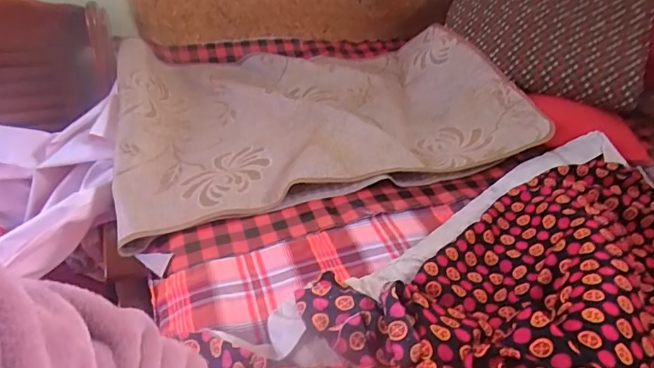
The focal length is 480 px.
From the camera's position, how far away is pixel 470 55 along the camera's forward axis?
4.348ft

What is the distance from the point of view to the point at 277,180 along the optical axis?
980 mm

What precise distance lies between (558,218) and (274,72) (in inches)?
36.38

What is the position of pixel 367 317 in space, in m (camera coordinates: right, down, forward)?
(0.049, 0.160, 0.570)

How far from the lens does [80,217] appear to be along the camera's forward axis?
965 millimetres

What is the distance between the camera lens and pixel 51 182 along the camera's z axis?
3.632ft

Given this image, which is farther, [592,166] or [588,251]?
[592,166]

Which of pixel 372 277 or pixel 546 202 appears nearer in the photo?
pixel 372 277

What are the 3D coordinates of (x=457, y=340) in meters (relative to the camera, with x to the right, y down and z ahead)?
(0.162, 0.194, 0.590)

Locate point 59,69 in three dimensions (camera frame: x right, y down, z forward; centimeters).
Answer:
(-70.3, -30.3, 125.2)

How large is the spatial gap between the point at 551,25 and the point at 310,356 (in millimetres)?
1112

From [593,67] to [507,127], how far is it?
0.29 m

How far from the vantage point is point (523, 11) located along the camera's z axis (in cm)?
129.4

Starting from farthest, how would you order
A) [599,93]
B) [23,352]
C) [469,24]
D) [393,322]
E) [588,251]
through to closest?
[469,24] → [599,93] → [588,251] → [393,322] → [23,352]

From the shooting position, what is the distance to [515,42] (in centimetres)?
127.6

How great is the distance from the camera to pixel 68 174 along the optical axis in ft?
3.58

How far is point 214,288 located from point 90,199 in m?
0.38

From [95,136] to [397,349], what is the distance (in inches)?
33.89

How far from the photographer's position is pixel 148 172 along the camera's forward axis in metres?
1.00

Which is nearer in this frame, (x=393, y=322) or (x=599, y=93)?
(x=393, y=322)

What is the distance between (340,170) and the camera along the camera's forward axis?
38.03 inches

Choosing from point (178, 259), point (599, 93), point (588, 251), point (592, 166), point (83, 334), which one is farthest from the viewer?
point (599, 93)

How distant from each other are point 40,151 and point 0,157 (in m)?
0.09
